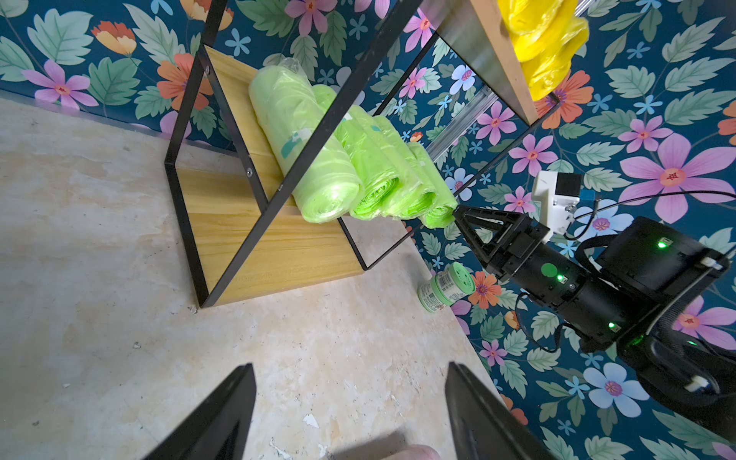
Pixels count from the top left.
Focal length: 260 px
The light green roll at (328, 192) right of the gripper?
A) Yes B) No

B

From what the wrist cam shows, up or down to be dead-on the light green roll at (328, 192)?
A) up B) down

A

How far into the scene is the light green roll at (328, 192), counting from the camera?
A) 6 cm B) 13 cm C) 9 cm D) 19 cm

D

